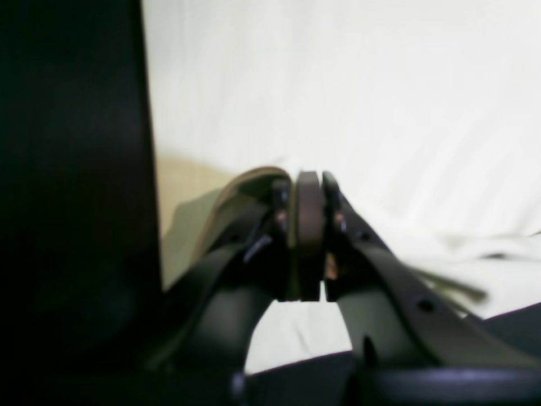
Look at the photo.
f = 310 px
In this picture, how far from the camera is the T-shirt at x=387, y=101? Looks like 180 millimetres.
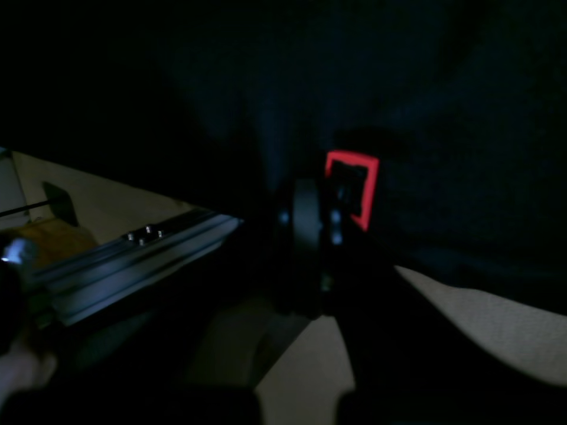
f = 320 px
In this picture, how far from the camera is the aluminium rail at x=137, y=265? Looks like 426 millimetres.
